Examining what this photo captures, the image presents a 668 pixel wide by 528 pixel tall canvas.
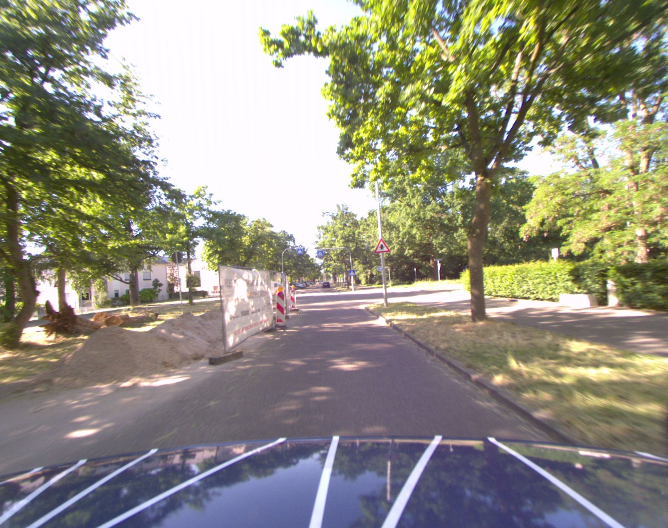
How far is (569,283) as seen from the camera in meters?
10.3

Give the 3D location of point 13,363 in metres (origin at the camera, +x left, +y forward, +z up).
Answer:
(7.88, 7.34, -2.45)

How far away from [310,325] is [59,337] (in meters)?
8.34

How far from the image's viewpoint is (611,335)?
6.29 m

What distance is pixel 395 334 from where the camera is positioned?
8.90 m

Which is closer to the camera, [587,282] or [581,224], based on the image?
[587,282]

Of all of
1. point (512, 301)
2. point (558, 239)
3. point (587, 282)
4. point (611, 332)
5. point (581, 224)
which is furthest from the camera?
point (558, 239)

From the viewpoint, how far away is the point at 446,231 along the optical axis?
3813cm

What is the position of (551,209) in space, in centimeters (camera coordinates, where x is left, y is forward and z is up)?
(-1220, 1719, 299)

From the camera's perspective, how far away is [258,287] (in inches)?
331

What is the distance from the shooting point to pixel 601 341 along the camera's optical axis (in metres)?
5.98

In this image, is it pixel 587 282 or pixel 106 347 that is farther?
pixel 587 282

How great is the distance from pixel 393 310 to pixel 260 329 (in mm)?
7242

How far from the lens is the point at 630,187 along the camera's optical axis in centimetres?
1565

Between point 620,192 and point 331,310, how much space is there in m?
15.8

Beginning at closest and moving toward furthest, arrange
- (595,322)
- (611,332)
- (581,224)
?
(611,332)
(595,322)
(581,224)

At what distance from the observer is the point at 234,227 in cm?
3128

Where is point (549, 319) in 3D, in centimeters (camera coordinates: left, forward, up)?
(-624, 862, -162)

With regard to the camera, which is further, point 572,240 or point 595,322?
point 572,240

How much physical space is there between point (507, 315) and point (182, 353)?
9649 mm

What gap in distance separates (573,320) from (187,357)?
9917 mm

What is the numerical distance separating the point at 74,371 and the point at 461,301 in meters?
15.4

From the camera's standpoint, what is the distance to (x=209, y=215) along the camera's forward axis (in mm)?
28072
